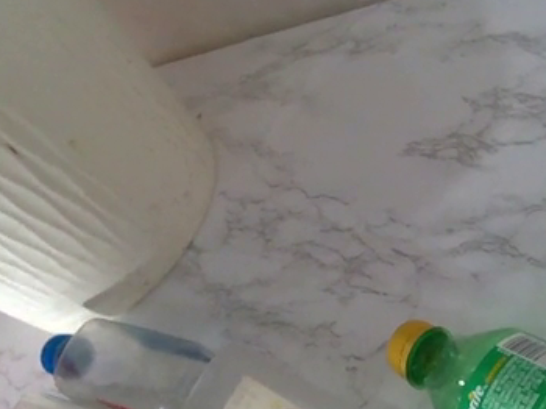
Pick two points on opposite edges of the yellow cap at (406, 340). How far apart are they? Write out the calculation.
Real size ~ 2.6 cm
Edge pixels: (392, 368), (417, 321)
Apparent size = sqrt((417 - 392)**2 + (368 - 321)**2) = 53 px
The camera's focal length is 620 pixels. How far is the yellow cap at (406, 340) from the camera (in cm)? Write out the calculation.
Depth = focal length * real size / apparent size = 620 * 2.6 / 53 = 30.4 cm
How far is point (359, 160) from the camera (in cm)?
43.0
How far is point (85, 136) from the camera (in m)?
0.38
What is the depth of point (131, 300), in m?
0.46
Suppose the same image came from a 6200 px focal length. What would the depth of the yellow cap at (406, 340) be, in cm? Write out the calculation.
Depth = focal length * real size / apparent size = 6200 * 2.6 / 53 = 304.2 cm
